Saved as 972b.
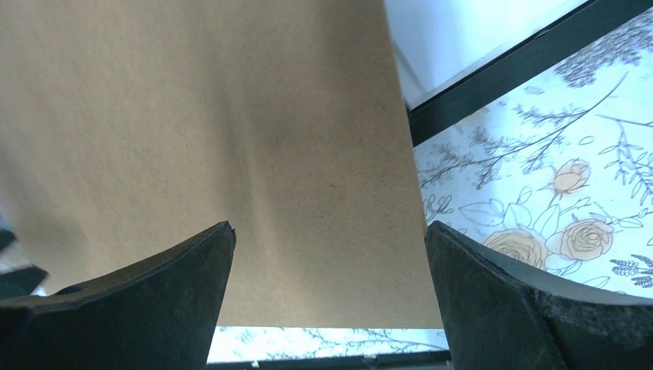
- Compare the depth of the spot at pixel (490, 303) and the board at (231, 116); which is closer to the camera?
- The spot at pixel (490, 303)
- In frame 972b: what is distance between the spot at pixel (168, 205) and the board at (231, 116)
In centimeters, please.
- About 8.0 cm
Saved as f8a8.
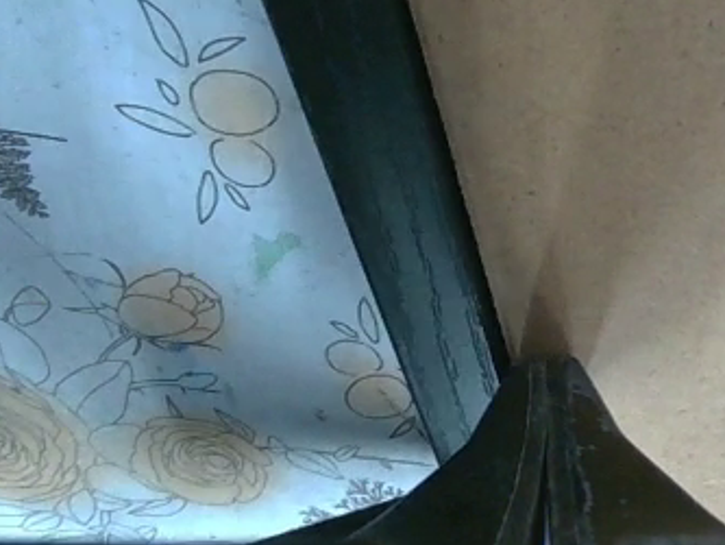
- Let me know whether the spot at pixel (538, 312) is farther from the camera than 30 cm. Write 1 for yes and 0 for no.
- 0
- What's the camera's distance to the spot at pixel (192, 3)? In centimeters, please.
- About 13.3 cm
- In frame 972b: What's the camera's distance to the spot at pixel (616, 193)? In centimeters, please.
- About 17.9 cm
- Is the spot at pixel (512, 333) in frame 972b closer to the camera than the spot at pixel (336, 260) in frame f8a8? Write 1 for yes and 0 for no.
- 1
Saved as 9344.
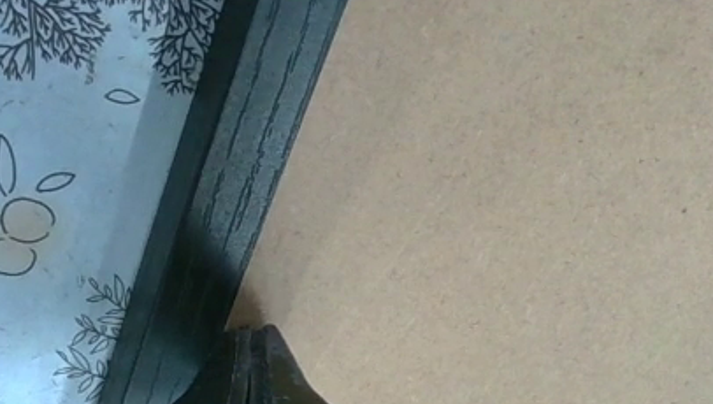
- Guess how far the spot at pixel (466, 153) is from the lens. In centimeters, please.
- About 15.5 cm
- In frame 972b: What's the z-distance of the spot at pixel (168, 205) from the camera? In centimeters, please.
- About 21.5 cm
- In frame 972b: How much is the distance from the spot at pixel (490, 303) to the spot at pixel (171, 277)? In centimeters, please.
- About 8.7 cm
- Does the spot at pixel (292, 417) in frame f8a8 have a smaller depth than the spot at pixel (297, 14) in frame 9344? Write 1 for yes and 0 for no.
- 0
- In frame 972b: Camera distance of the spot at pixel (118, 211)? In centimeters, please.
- About 22.7 cm
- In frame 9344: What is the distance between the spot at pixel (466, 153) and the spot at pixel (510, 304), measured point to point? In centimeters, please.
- About 4.3 cm
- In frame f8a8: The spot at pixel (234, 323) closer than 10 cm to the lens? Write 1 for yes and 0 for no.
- 0
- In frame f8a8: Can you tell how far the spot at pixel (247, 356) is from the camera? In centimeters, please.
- About 17.4 cm
